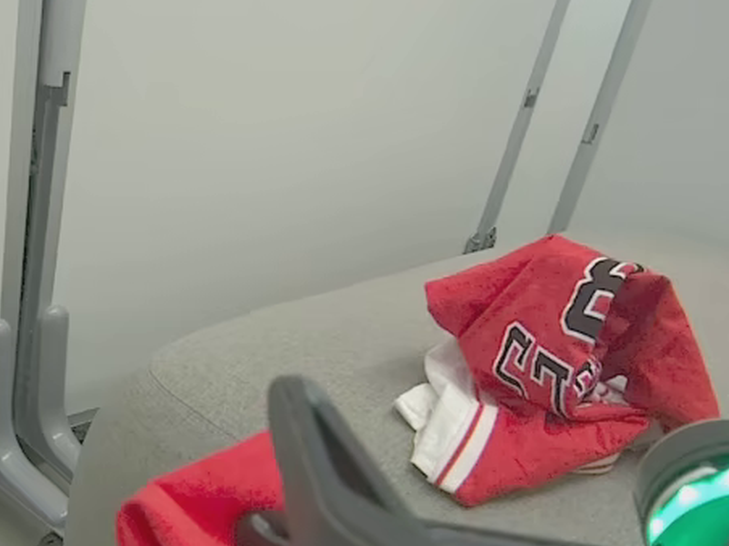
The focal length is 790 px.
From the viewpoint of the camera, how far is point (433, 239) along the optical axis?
1.601 meters

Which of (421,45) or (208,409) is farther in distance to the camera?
(421,45)

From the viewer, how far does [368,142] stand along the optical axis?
1275 millimetres

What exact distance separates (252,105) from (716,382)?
59.1 centimetres

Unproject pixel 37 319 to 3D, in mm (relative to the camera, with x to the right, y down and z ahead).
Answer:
(-358, 49, 832)

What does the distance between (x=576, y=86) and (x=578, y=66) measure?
0.109ft

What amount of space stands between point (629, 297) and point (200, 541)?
0.444 metres

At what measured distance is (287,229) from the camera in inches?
46.73

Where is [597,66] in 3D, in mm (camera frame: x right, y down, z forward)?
(392, -356, 1564)

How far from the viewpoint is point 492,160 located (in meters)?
1.671

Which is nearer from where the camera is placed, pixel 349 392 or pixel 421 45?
pixel 349 392

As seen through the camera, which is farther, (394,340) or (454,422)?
(394,340)

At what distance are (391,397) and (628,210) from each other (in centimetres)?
110.0

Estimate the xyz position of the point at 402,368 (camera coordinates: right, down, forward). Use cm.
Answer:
(2.8, 7.2, 61.8)

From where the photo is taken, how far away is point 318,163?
118.4 centimetres

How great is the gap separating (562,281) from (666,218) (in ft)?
3.489

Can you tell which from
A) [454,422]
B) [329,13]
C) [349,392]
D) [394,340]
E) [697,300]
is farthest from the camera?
[329,13]

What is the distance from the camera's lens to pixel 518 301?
1.800ft

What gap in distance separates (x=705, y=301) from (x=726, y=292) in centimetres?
7.5

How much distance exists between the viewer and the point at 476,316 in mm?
568

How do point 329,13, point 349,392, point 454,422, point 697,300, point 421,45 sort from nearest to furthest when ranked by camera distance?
point 454,422, point 349,392, point 697,300, point 329,13, point 421,45

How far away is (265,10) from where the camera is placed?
96.6 cm

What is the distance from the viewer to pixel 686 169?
4.884ft
